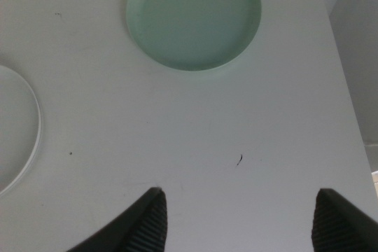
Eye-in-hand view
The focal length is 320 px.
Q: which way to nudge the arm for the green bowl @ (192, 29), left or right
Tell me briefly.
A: Left for the green bowl @ (192, 29).
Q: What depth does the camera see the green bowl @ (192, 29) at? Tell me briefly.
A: Looks like 45.7 centimetres.
